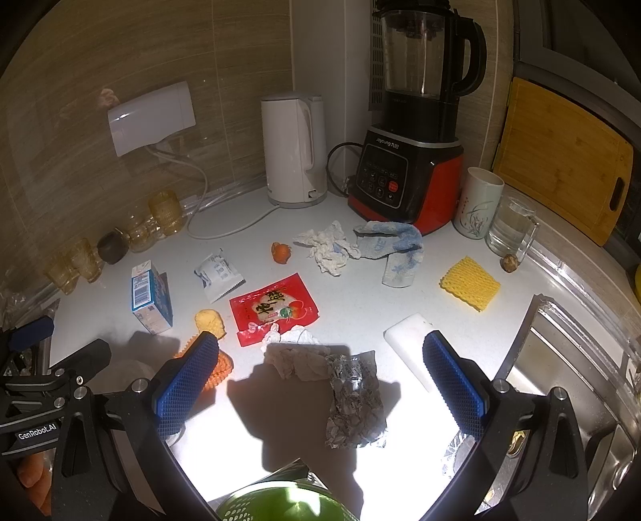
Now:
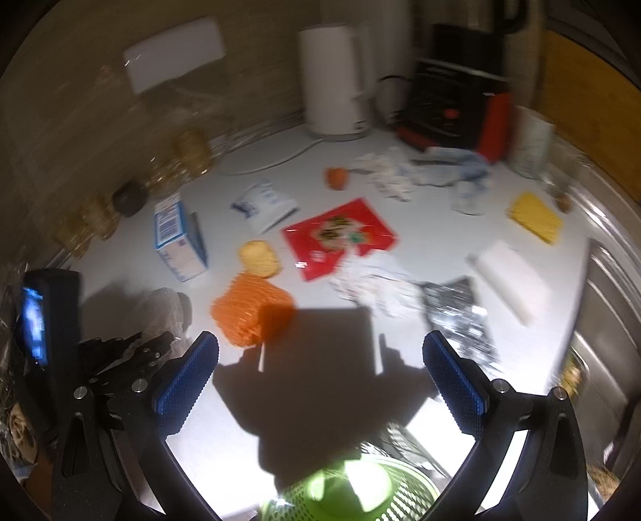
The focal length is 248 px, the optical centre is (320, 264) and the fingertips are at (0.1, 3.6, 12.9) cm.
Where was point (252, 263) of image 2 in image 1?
[204, 328]
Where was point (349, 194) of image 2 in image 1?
[289, 268]
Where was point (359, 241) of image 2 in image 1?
[286, 315]
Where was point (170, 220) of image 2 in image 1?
[143, 286]
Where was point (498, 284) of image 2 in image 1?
[404, 356]
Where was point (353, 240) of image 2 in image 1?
[282, 314]
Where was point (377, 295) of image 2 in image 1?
[289, 363]
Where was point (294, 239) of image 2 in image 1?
[238, 310]
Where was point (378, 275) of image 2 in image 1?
[292, 347]
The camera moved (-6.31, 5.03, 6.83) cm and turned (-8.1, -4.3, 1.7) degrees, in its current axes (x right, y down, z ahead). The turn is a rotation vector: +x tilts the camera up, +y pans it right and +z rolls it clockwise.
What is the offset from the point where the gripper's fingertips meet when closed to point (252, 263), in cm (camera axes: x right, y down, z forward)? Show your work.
Same point in image 1: (204, 328)
Lens distortion: too large to triangulate
Estimated depth: about 26.8 cm
Right of the camera: about -7.5 cm
Down from the camera: about -0.1 cm
Offset = (right, down, depth) - fingertips = (-7.5, -0.1, 26.8) - (0.1, 3.6, 12.9) = (-7.6, -3.7, 13.9) cm
Between the fingers? no
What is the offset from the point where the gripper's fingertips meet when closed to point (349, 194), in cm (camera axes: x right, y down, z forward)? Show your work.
Same point in image 1: (289, 268)
Lens distortion: small
Corrected for the turn = (289, 268) rotated by (8.1, 4.3, -1.7) degrees = (307, 234)
Disparity in x = 307 - 349 = -42 px
Pixels from centre = 307 - 320 = -13 px
Depth = (focal length * move right - pixels from centre * move ahead) / disparity = (248 * (-6.31) - (-13) * 6.83) / (-42) = (-1564.88 - (-88.79)) / (-42) = -1476.09 / (-42) = 35.1 cm
Right of the camera: about 4.3 cm
Down from the camera: about -10.3 cm
Offset = (right, down, depth) - fingertips = (4.3, -10.3, 35.1) - (0.1, 3.6, 12.9) = (4.2, -13.9, 22.2) cm
Between the fingers? no
